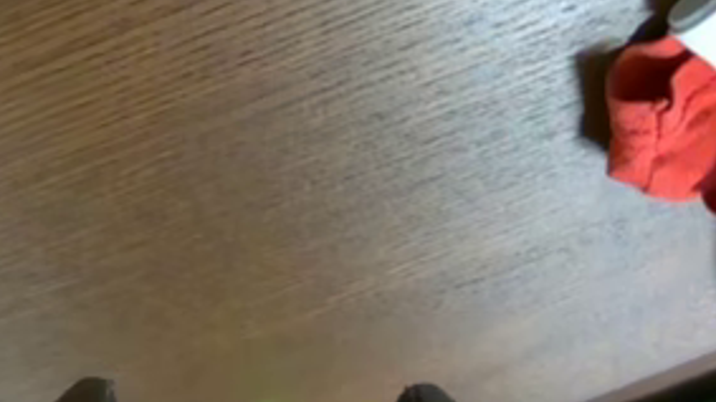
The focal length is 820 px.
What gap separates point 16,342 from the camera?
20.2cm

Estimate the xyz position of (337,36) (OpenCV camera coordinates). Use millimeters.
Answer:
(-4, -34, 166)

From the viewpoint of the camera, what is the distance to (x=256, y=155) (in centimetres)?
18.2

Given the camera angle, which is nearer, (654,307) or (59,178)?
(59,178)

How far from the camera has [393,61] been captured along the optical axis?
17.5cm

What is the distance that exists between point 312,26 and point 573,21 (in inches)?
2.34

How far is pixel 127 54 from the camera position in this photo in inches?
6.01

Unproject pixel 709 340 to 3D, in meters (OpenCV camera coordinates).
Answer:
(0.123, 0.048, 0.315)

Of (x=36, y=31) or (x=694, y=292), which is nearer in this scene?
(x=36, y=31)

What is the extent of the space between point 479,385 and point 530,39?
0.144 metres

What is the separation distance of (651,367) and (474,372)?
7.6cm

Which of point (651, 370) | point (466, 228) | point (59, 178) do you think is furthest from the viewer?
point (651, 370)

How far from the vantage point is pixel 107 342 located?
213mm

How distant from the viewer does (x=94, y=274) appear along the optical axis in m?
0.194

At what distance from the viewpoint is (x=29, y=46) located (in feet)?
0.473

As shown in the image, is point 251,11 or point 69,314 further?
point 69,314

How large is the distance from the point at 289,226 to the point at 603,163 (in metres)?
0.084

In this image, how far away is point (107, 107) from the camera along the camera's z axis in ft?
0.525

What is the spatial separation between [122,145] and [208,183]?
23mm

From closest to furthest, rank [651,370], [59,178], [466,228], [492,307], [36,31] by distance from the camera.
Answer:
[36,31] < [59,178] < [466,228] < [492,307] < [651,370]

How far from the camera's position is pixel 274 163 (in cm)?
18.6

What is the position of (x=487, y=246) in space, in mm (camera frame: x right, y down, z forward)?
(34, 12, 233)
